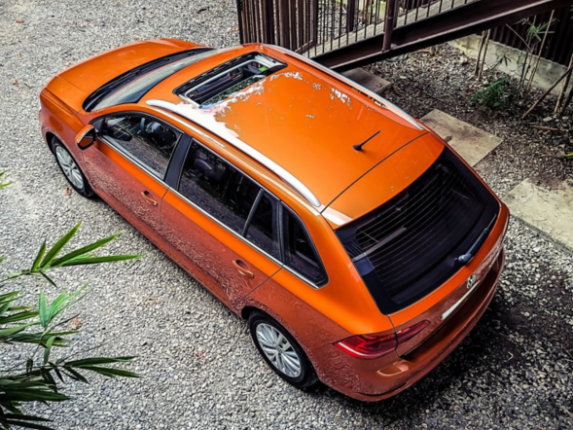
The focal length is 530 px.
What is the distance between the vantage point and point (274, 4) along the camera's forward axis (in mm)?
6158

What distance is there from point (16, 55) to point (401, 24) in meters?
5.34

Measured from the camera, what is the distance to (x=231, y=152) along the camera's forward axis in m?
3.43

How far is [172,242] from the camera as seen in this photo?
4.11 m

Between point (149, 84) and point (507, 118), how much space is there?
389 centimetres

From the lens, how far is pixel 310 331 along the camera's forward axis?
3.22m

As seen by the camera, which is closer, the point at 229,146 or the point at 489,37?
the point at 229,146

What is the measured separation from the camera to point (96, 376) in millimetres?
3880

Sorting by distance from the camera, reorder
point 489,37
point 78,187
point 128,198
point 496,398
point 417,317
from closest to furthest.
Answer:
point 417,317, point 496,398, point 128,198, point 78,187, point 489,37

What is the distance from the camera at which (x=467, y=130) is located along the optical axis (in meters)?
5.76

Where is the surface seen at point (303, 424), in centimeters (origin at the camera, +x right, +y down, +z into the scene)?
(11, 140, 359)

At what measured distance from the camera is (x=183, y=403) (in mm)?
3720

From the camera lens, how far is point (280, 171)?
318cm

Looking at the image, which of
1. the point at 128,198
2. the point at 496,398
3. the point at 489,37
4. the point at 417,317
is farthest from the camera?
the point at 489,37

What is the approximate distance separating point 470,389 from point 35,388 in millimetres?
2791

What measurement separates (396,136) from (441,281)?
0.95 m

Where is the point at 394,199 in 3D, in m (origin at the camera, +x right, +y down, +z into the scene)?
(0.63, -0.09, 3.12)

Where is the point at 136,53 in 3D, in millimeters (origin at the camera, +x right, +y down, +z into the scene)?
(-1559, -1685, 5461)

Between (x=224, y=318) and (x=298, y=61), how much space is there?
2.11 metres

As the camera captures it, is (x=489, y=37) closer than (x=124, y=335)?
No

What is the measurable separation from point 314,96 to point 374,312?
1.59m

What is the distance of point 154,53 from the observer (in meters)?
5.45
